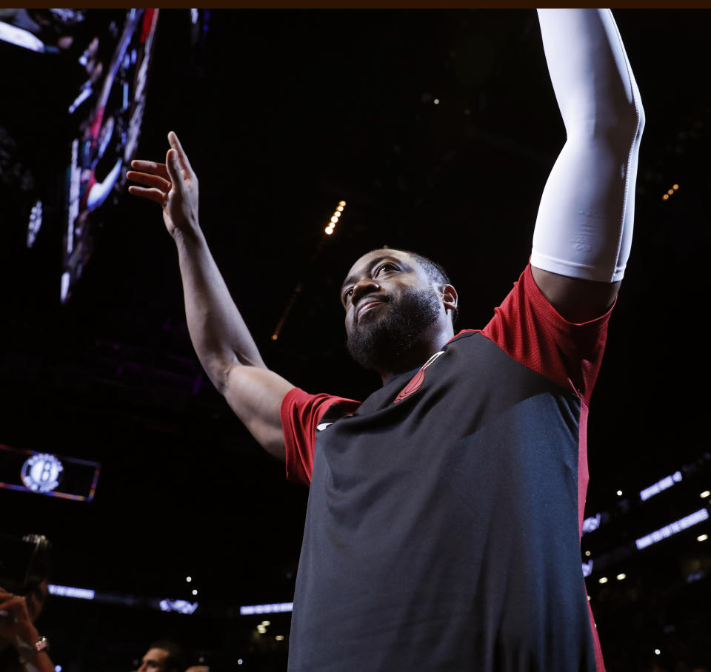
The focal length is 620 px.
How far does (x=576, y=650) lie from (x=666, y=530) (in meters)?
7.51

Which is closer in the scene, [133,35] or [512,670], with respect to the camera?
[512,670]

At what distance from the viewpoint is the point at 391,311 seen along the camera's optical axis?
1.24 metres

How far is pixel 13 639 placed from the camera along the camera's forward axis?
1980 mm

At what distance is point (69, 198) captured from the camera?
4383mm

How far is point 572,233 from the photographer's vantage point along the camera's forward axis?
836mm

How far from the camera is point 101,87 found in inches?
146

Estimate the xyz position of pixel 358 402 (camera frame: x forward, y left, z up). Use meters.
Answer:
(1.30, -0.01, -0.14)

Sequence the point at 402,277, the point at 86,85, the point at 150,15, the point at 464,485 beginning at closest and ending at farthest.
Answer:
the point at 464,485 → the point at 402,277 → the point at 150,15 → the point at 86,85

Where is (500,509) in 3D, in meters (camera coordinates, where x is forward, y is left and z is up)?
(0.79, -0.18, -0.22)

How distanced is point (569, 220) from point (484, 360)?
230 millimetres

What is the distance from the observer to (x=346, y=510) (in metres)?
0.91

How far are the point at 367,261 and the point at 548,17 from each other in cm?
63

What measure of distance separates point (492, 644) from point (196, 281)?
40.1 inches

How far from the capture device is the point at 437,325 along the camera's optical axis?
4.17 feet

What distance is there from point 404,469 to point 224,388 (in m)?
0.67

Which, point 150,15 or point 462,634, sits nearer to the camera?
point 462,634

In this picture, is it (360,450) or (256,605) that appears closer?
(360,450)

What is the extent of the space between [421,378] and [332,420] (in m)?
0.24

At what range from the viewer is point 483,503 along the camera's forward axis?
79 centimetres

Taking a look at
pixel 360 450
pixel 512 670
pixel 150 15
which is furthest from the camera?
pixel 150 15

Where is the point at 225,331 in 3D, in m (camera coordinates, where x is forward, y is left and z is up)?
(1.45, 0.30, 0.01)

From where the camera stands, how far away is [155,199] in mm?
1502
